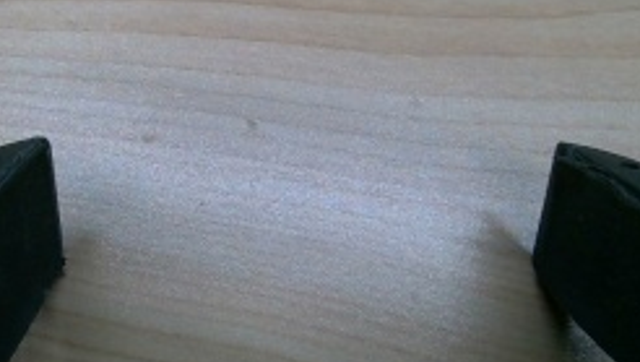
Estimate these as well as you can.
**In this picture, how far from the camera is the spot at (x=537, y=69) in metres?**
0.121

**Camera distance of the spot at (x=313, y=118) in metres?**
0.110

**Can you tell how far the spot at (x=612, y=118) is from the camera in metres?**
0.118

**Tell me the distance from the viewpoint to the spot at (x=178, y=157). (in metres)**
0.103

**What depth would a depth sensor at the camera report for the spot at (x=547, y=225) in metres?**
0.092

**Find the depth of the spot at (x=175, y=313). (in metres)**
0.091

